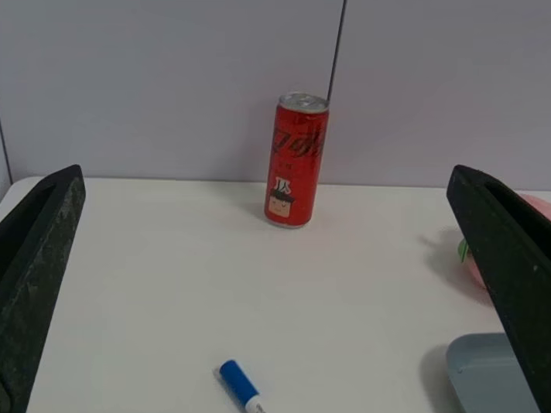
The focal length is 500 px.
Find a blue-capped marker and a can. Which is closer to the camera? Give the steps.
Blue-capped marker: at (237, 382), depth ≈ 38.6 cm
Can: at (299, 123), depth ≈ 51.2 cm
Depths: 38.6 < 51.2
Closer: blue-capped marker
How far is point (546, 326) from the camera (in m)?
0.09
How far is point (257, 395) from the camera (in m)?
0.38
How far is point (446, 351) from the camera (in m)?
0.44
